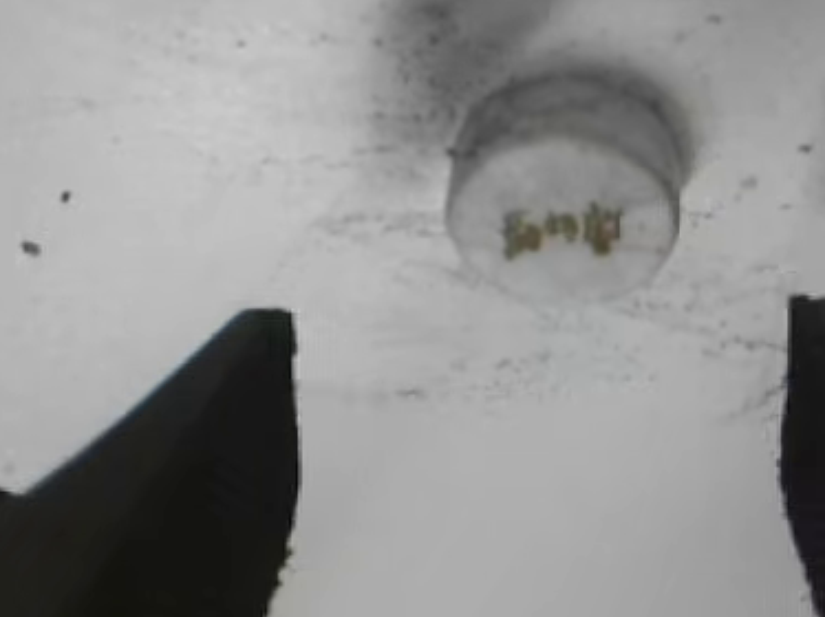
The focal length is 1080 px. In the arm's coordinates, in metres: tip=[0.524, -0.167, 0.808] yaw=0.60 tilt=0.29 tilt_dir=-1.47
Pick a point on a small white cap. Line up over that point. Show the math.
Small white cap: pixel (568, 183)
Spot straight below the gripper: (563, 267)
Gap right in the picture ~ 0.000 m
Gap up in the picture ~ 0.014 m
Picture right, in the arm's axes = (cos(yaw), sin(yaw)) = (cos(0.60), sin(0.60)) = (0.825, 0.565)
Picture up, in the arm's axes = (-sin(yaw), cos(yaw)) = (-0.565, 0.825)
Move = gap right * picture right + gap up * picture up = 0.000 * (0.825, 0.565) + 0.014 * (-0.565, 0.825) = (-0.008, 0.012) m
Goal = tip + move = (0.524, -0.167) + (-0.008, 0.012) = (0.516, -0.155) m
Length of the move = sqrt((-0.008)**2 + 0.012**2) = 0.014 m
Lined up before the move (within 0.02 m)? 0.014 < 0.02, so yes
